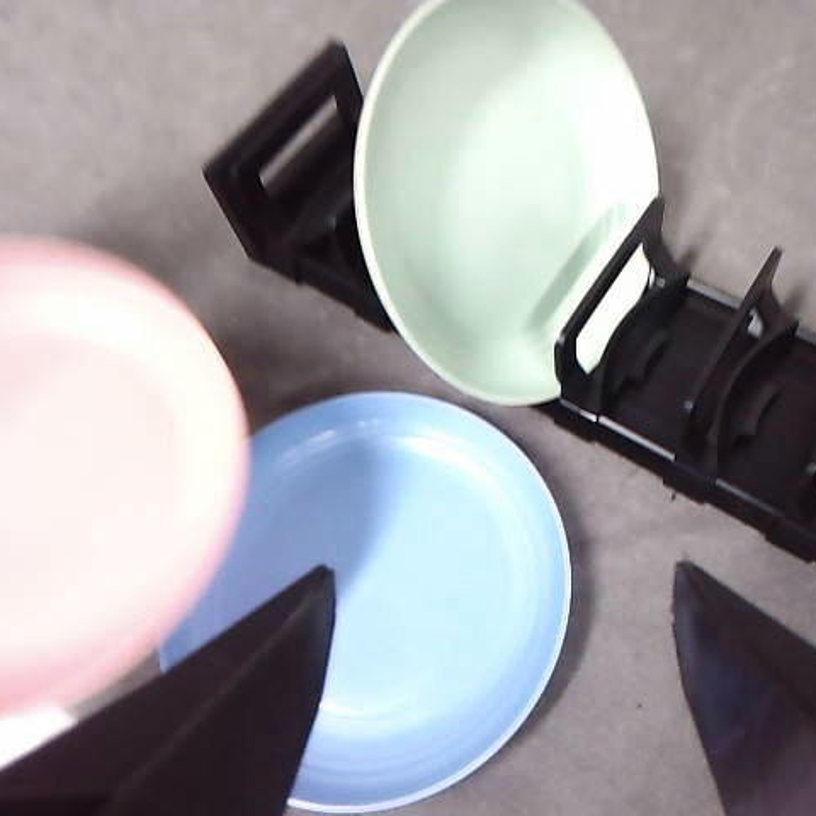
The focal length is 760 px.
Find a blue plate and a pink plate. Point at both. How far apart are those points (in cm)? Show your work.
Blue plate: pixel (403, 578), depth ≈ 39.0 cm
Pink plate: pixel (77, 459), depth ≈ 34.4 cm
Offset in the image plane ≈ 15.3 cm
Depth offset = 39.0 − 34.4 = 4.6 cm
Total distance = √(offset in the image plane² + depth offset²) = √(15.3² + 4.6²) = 16.0 cm
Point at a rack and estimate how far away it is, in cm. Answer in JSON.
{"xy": [793, 442], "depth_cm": 41.0}
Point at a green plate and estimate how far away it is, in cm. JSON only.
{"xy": [504, 189], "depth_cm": 39.9}
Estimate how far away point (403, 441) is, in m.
0.42
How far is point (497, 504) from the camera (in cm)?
39.9
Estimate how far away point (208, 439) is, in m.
0.35
